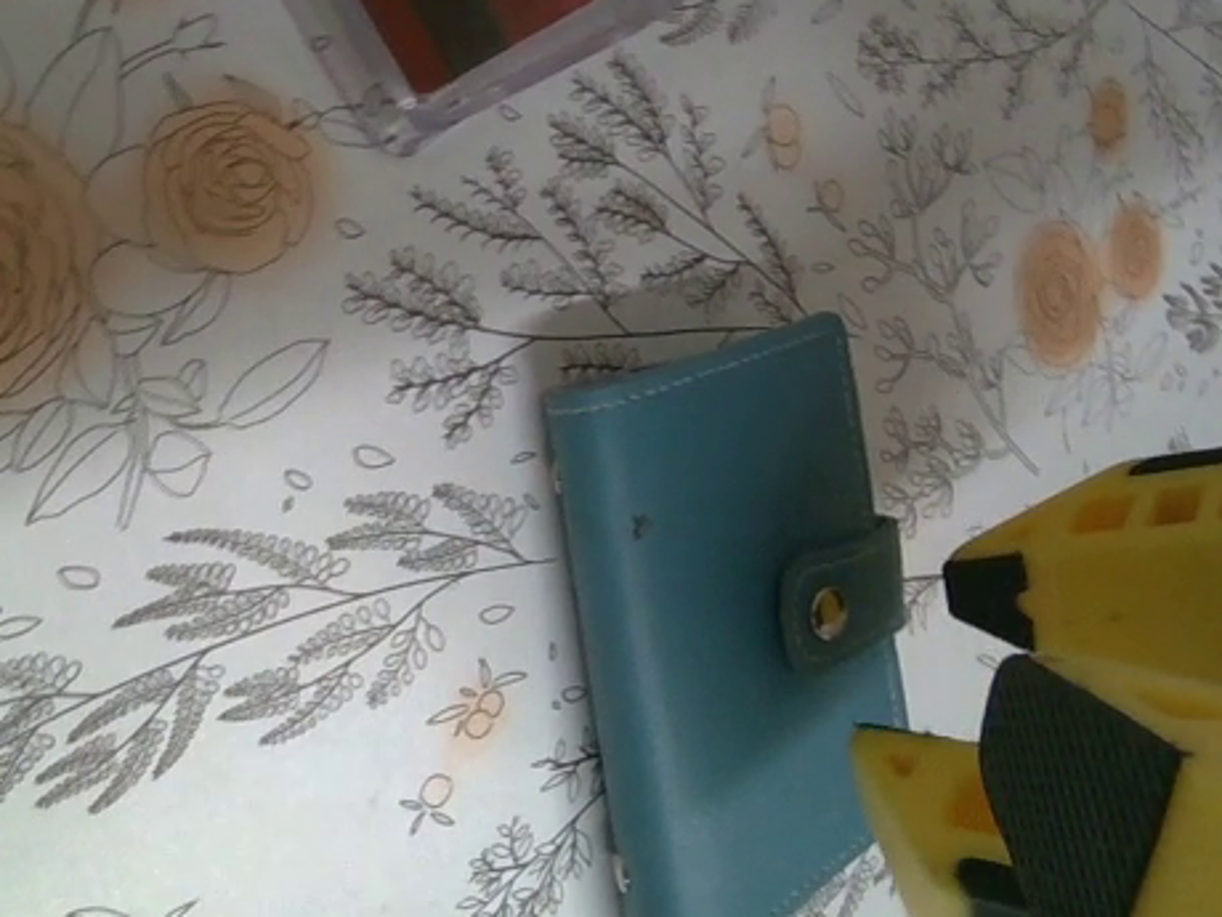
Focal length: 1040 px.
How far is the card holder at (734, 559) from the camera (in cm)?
19.5
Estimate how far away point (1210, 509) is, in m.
0.167
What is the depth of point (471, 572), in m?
0.177
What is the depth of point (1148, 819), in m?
0.071
